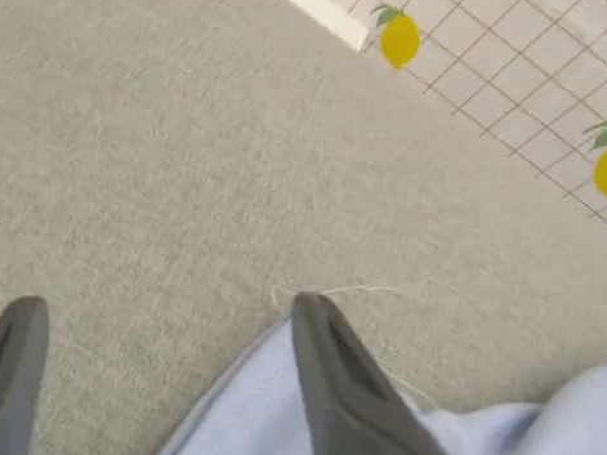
Estimate the camera's range to the spot at (x=348, y=294). Measure in millimeters. Number only. -> 247
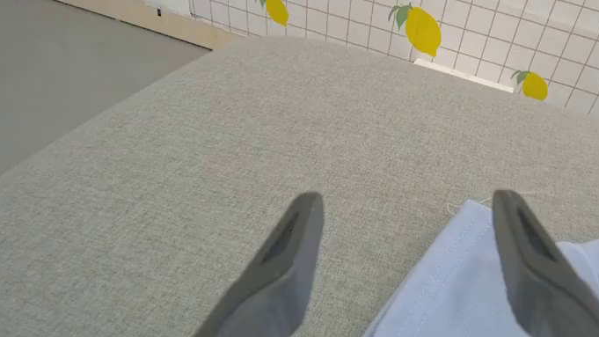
Estimate the camera's range to the spot at (x=29, y=302). Measure in millimeters. Number only. -> 206
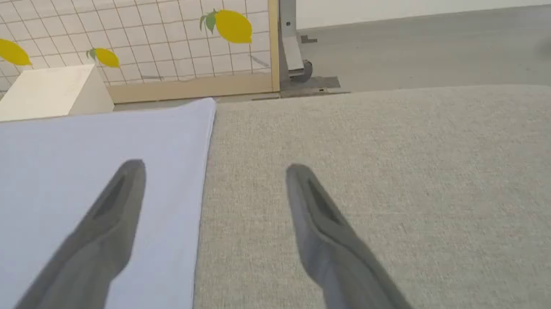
Estimate the camera's range to the spot at (x=228, y=226). Measure in millimeters. Number only. -> 277
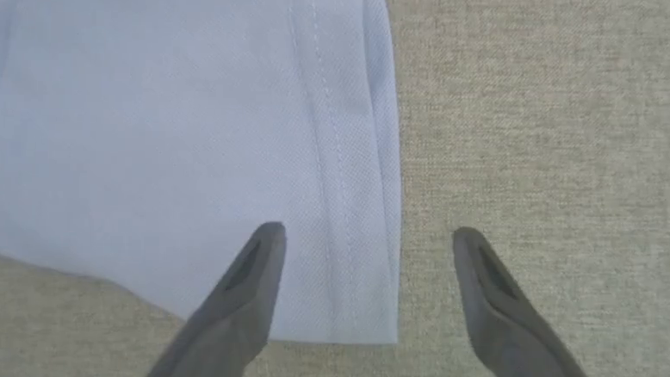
Estimate the camera's range to the spot at (x=6, y=305). Measure in millimeters. Number only. -> 154
